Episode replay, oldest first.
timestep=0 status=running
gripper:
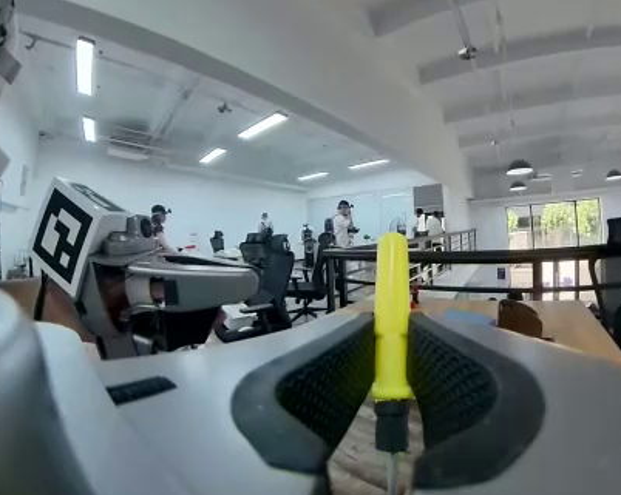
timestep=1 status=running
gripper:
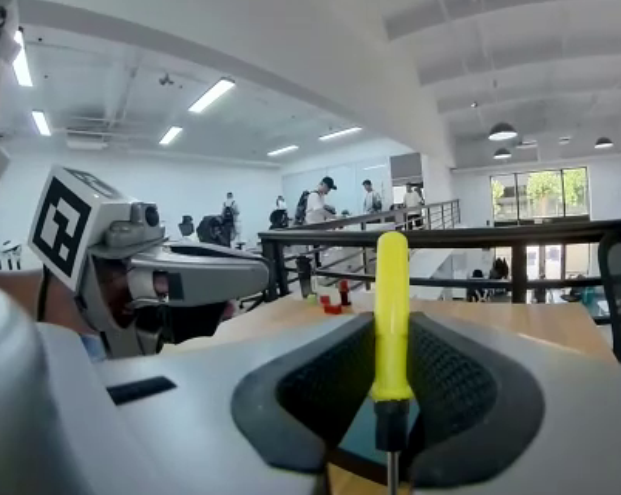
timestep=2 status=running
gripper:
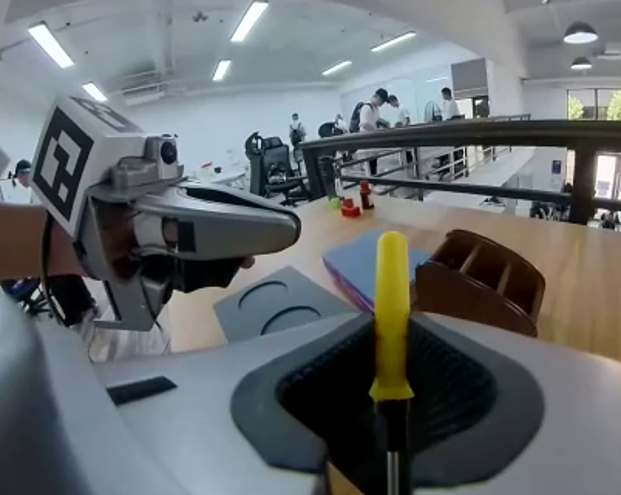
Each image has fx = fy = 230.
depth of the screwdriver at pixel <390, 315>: 11 centimetres
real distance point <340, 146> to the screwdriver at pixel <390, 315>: 126 centimetres
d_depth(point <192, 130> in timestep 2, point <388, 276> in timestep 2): 536 centimetres
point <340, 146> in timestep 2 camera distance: 122 centimetres
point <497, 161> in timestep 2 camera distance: 336 centimetres
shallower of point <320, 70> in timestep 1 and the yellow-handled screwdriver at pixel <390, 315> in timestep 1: The yellow-handled screwdriver at pixel <390, 315> in timestep 1
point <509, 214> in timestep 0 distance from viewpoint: 470 centimetres
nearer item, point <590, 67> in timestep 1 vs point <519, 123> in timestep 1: Point <590, 67> in timestep 1
